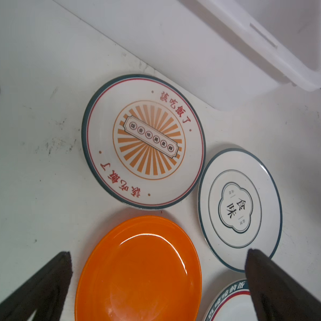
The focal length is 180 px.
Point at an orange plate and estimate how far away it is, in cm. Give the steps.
Pixel: (138, 267)
Edges: (83, 268), (200, 268)
Size in the image = 200 - 83 = 117 px
Actual size ≈ 14.8 cm
Distance = focal length × actual size / size in the image = 180 × 14.8 / 117 = 22.8 cm
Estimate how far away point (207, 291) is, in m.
0.258
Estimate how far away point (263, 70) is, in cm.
21.1
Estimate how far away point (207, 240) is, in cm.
25.5
